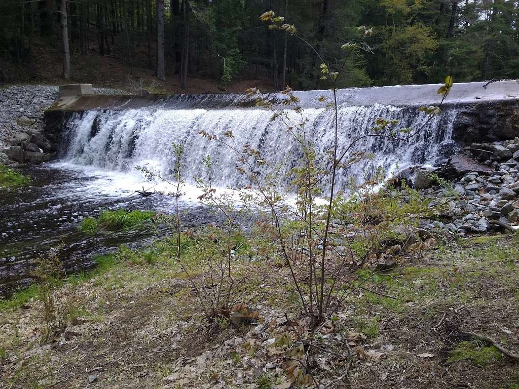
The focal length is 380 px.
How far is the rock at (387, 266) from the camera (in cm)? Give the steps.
Edge pixels: (375, 267), (397, 263)
Physical size ~ 20.2 cm
Apparent size = sqrt((397 - 375)**2 + (267 - 263)**2) = 22 px
Distance = focal length * physical size / apparent size = 380 * 20.2 / 22 = 348.9 cm
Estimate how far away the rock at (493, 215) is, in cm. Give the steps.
Edge pixels: (482, 214), (502, 215)
Physical size ~ 25.1 cm
Apparent size = sqrt((502 - 482)**2 + (215 - 214)**2) = 20 px
Distance = focal length * physical size / apparent size = 380 * 25.1 / 20 = 476.9 cm
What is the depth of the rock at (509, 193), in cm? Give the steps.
Edge pixels: (498, 193), (517, 193)
Physical size ~ 25.5 cm
Apparent size = 517 - 498 = 19 px
Distance = focal length * physical size / apparent size = 380 * 25.5 / 19 = 510.0 cm
